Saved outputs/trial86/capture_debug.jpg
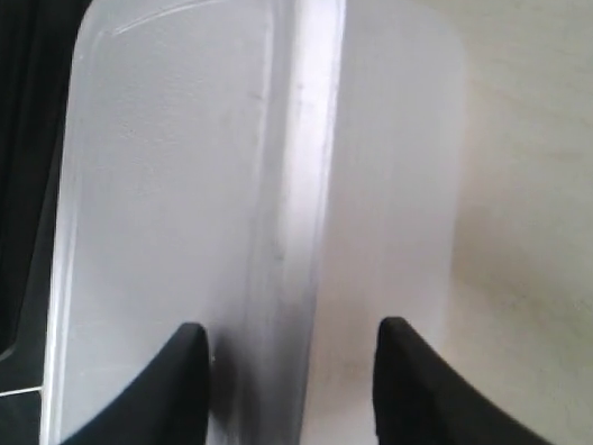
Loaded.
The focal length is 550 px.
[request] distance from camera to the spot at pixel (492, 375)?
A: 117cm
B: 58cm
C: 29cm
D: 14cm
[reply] D
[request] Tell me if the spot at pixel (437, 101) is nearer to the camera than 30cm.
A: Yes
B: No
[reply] A
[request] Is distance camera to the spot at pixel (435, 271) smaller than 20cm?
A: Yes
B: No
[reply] A
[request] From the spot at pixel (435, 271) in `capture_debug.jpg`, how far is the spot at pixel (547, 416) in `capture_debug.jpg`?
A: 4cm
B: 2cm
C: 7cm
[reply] A
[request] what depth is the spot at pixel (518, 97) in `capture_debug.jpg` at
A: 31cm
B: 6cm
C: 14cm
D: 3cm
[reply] C
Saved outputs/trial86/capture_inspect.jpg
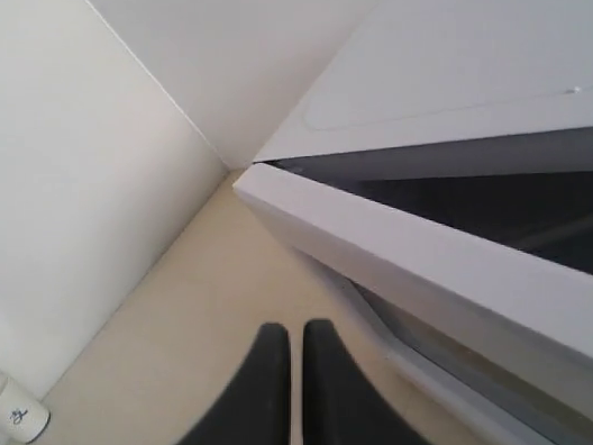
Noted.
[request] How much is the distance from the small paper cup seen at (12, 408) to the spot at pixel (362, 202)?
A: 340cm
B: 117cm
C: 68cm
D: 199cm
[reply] C
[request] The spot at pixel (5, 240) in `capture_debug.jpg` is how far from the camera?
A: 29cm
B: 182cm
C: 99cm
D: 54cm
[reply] A
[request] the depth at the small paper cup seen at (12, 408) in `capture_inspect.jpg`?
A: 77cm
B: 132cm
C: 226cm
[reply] A
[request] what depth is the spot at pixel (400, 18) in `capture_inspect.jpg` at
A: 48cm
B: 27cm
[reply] A
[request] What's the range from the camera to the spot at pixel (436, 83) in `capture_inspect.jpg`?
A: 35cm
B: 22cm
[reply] A
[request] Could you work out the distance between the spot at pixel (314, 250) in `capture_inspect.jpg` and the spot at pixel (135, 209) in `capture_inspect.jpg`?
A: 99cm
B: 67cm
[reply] B
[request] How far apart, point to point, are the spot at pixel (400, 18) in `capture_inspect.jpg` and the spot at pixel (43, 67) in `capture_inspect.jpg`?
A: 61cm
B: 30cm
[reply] A
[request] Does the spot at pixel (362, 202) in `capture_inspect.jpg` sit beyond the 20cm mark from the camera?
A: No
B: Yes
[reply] B
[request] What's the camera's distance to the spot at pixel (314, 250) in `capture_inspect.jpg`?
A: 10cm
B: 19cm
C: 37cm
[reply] C
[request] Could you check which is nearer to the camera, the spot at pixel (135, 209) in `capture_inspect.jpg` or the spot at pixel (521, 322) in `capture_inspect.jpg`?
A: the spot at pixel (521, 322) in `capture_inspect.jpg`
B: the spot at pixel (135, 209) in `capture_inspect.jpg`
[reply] A
